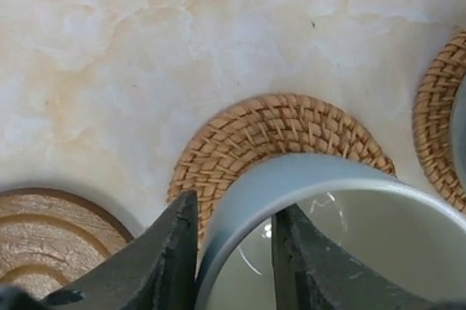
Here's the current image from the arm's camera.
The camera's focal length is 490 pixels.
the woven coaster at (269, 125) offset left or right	Right by 1.5 cm.
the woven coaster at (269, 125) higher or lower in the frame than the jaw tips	Higher.
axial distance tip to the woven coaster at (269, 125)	6.5 cm.
